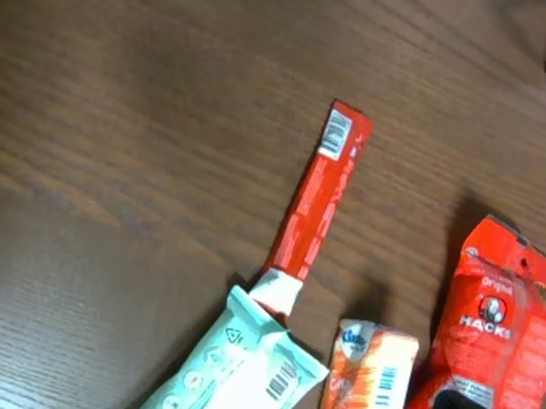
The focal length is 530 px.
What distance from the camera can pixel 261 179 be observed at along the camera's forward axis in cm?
35.6

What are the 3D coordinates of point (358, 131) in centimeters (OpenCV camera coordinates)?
(5.6, -5.0, 37.4)

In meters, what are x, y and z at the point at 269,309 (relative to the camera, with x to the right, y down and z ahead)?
(-0.003, 0.069, 0.342)

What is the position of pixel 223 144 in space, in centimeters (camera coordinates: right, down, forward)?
(-3.4, -4.0, 34.9)

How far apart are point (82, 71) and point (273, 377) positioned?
0.228 meters

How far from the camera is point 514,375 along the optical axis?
36.4 cm

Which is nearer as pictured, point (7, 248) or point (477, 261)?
point (7, 248)

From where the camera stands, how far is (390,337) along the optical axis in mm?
322

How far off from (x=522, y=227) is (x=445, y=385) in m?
0.137

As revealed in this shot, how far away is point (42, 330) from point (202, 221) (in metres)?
0.123

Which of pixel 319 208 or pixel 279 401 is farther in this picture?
pixel 319 208

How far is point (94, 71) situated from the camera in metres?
0.326

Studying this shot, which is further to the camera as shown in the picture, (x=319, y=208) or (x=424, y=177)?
(x=424, y=177)

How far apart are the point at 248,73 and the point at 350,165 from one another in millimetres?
92

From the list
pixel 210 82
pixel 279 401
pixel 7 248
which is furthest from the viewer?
pixel 210 82

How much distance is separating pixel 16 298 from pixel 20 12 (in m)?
0.180

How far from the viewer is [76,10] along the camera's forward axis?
32.5 centimetres

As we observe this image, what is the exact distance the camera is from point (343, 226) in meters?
0.372

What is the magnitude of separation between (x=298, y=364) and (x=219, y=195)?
122 millimetres

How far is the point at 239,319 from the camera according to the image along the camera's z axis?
0.324 meters

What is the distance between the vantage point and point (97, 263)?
1.049 feet

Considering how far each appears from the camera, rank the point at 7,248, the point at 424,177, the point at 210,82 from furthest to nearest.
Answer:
the point at 424,177
the point at 210,82
the point at 7,248

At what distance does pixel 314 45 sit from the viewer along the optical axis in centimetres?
37.3
